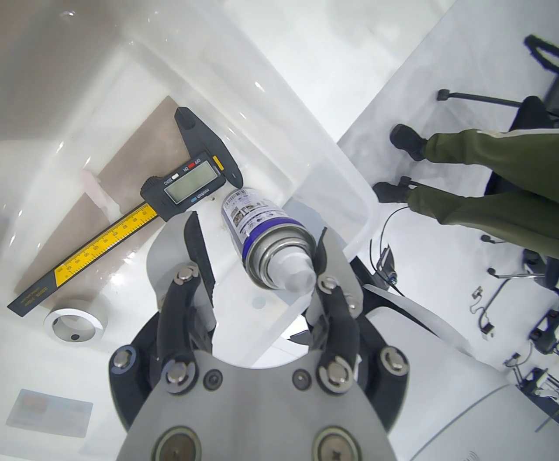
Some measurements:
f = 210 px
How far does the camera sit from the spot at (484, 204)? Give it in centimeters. 73.3
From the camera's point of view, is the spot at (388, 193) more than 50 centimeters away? Yes
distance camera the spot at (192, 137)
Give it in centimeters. 15.7
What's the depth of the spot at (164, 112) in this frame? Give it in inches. 6.0
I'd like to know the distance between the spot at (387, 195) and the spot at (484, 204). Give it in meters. 0.413
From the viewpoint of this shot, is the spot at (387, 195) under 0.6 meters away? No
